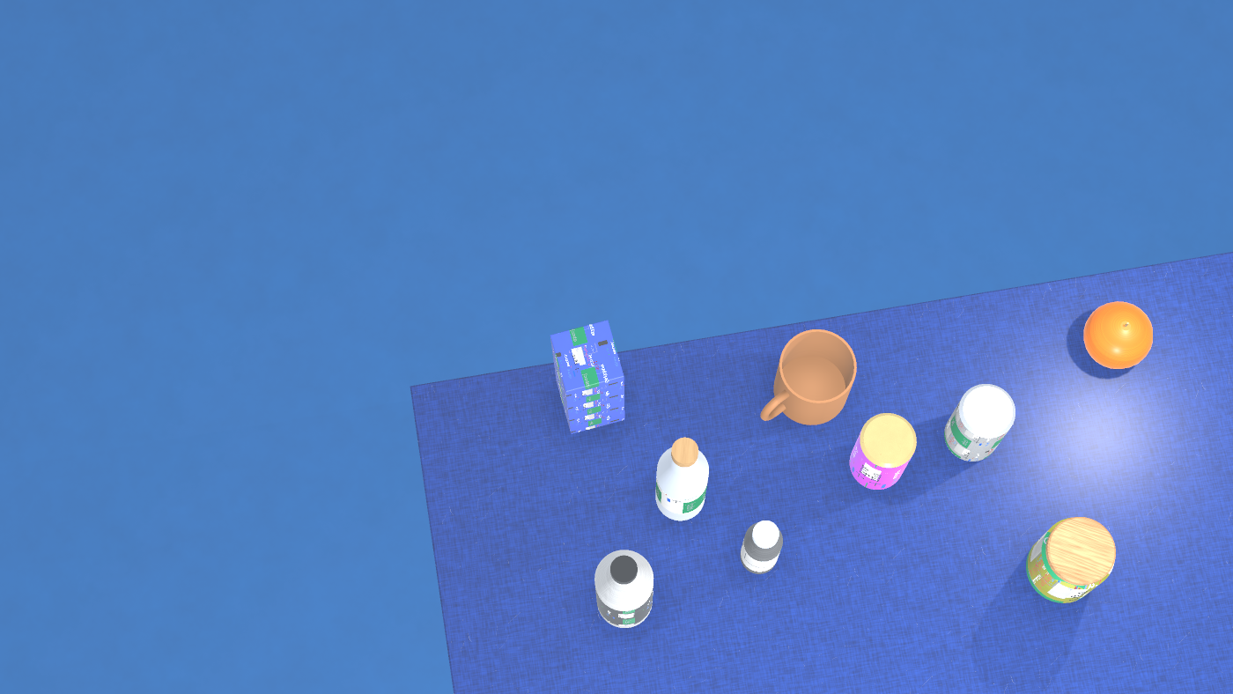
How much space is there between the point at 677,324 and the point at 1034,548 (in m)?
1.183

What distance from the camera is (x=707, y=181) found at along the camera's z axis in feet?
11.360

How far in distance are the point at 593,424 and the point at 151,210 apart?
54.46 inches

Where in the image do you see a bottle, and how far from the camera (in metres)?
(761, 547), 2.225 metres

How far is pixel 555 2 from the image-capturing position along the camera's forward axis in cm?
356.9

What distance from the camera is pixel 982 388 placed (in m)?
2.279

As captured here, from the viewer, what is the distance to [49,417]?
3.345 meters

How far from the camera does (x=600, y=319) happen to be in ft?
11.119

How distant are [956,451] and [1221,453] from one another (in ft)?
1.078

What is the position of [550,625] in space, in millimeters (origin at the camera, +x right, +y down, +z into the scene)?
(-78, 333, 2324)

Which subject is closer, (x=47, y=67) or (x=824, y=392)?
(x=824, y=392)

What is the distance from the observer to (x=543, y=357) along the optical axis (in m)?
3.370

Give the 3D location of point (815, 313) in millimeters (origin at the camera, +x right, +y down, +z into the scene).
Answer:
(347, -57, 3389)

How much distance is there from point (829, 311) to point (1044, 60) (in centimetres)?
62.5

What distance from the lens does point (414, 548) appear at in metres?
3.273

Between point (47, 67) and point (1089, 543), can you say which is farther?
point (47, 67)

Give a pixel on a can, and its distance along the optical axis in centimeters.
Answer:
[979, 422], 226.8 centimeters

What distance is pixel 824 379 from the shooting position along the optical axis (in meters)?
2.407

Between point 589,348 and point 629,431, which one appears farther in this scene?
point 629,431
